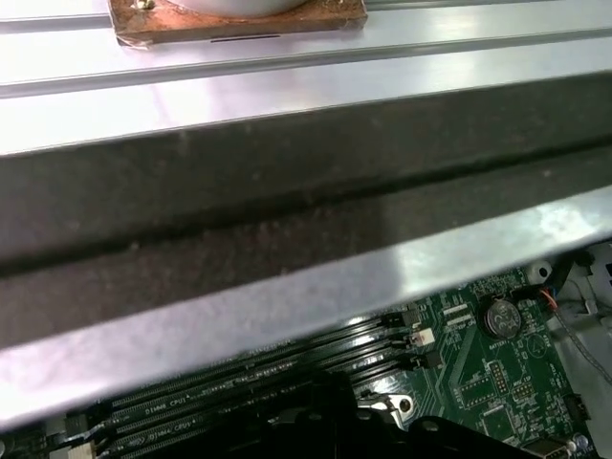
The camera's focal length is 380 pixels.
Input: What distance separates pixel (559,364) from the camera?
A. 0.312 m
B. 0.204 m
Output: B.
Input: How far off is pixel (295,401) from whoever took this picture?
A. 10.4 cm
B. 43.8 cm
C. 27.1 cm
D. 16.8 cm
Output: D.
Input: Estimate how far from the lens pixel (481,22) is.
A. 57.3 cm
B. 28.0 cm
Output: B.
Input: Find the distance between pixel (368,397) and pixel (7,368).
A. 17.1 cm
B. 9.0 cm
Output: A.
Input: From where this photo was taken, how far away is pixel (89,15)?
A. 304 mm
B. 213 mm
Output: B.
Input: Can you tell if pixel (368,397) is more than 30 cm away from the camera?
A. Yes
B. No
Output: B.
